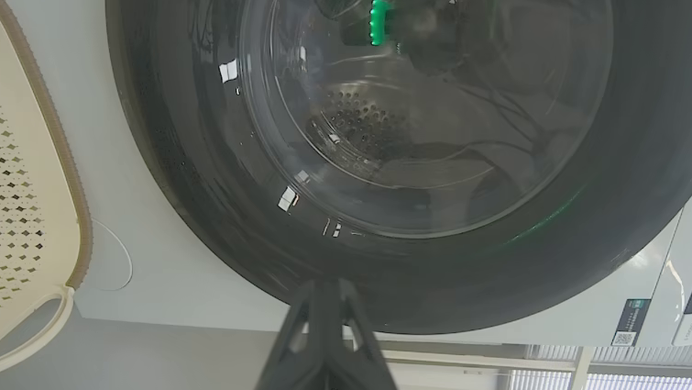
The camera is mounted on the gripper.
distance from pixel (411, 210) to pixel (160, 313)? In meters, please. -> They're about 0.334 m apart.
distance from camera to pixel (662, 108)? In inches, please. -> About 12.1 in.
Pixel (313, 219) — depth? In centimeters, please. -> Approximately 40.6 cm.
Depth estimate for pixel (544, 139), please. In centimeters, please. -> Estimated at 35.2 cm.
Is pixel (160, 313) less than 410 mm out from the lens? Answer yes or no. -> No.
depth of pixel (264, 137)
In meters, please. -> Depth: 0.395 m.
